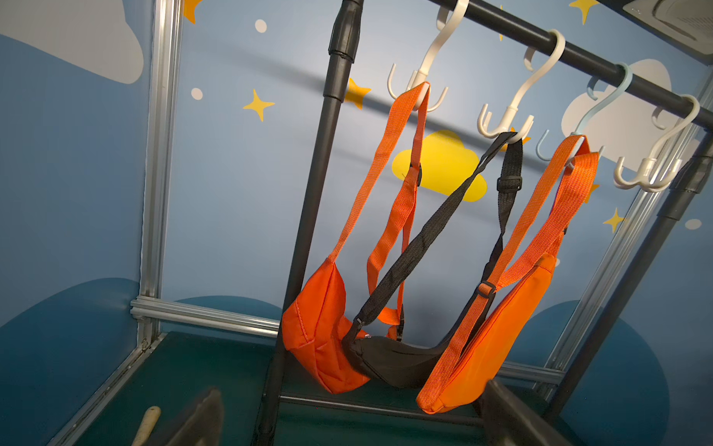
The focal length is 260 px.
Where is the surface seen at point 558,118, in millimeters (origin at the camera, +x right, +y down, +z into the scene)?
(484, -232, 649)

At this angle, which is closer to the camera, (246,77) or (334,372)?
(334,372)

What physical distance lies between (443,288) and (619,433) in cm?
55.0

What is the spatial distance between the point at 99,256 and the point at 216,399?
527mm

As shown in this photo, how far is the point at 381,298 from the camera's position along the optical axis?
34.4 cm

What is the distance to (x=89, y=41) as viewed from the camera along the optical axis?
0.365 metres

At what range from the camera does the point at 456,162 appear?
0.635 m

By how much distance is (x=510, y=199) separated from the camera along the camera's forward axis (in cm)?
37.7

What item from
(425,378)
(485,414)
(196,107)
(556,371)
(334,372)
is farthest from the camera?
(556,371)

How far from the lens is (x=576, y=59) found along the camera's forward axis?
34.7cm

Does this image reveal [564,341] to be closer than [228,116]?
No

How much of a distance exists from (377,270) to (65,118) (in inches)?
18.47

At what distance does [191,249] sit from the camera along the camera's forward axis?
574 mm

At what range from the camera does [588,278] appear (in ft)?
2.585

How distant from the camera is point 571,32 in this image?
602mm

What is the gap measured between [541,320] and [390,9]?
0.885 m

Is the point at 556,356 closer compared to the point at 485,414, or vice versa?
the point at 485,414

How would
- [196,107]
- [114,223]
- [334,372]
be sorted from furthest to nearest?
[196,107]
[114,223]
[334,372]

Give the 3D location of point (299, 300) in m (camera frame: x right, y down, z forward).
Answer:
(-0.068, 0.088, 0.301)

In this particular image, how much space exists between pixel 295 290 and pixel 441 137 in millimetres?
474

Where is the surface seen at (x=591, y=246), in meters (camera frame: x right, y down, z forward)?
(0.676, 0.064, 0.761)

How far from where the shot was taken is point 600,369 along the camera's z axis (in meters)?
0.721

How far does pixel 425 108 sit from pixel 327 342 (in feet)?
0.963
